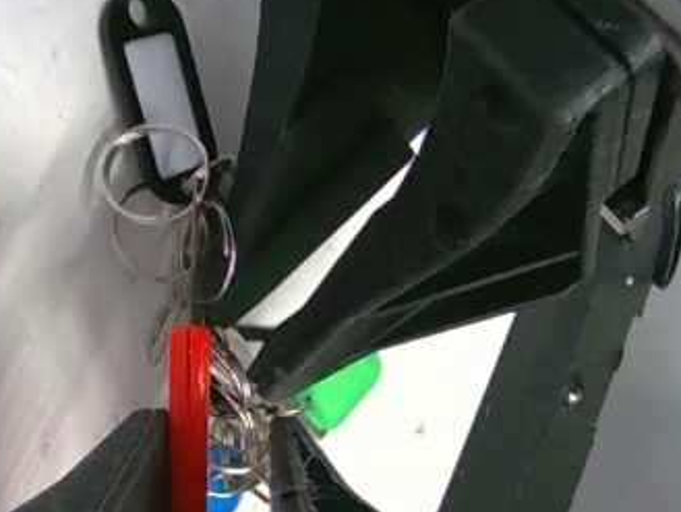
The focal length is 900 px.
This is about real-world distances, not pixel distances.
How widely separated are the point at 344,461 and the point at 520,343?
123 mm

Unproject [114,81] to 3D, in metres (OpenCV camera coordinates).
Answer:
(-0.049, -0.038, 0.194)

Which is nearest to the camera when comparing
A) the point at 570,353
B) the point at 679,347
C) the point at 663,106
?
the point at 663,106

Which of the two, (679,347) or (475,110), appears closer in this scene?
(475,110)

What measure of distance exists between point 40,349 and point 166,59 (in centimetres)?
7.1

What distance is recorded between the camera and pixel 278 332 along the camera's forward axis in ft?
0.660

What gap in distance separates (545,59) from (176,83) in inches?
4.20

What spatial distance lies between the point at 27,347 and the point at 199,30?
8.4cm

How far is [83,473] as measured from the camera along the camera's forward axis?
0.353ft

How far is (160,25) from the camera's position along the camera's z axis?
0.202 meters

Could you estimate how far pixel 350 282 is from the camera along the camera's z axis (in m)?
0.180

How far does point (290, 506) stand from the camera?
0.102 metres

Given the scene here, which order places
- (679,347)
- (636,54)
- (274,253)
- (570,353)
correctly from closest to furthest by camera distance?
(636,54)
(274,253)
(570,353)
(679,347)

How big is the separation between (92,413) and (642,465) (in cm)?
43.6

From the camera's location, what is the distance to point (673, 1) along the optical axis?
0.414 feet

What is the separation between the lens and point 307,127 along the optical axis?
0.610 ft

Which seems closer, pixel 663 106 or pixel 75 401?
pixel 663 106

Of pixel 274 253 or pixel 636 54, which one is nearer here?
pixel 636 54

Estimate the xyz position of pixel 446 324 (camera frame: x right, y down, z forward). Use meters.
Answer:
(0.024, 0.016, 0.210)

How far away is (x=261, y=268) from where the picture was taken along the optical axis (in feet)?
0.688

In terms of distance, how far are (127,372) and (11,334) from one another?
0.035 metres

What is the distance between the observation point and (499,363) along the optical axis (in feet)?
1.218

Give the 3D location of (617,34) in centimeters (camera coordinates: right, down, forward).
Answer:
(3.5, -2.8, 12.2)
